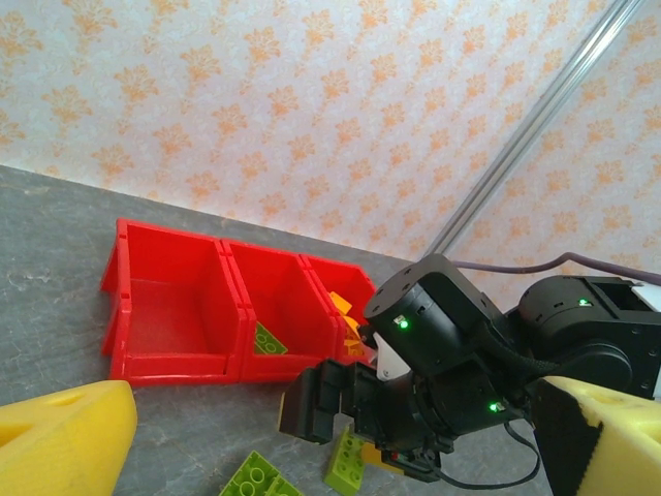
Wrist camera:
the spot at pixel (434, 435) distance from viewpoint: 29.6 centimetres.
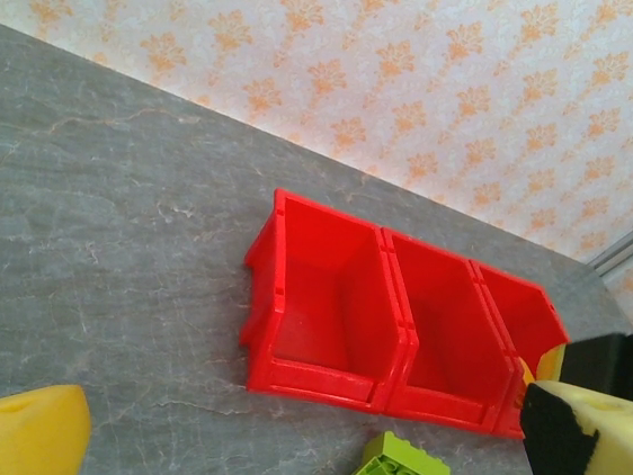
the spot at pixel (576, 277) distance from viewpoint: 83.2 centimetres.
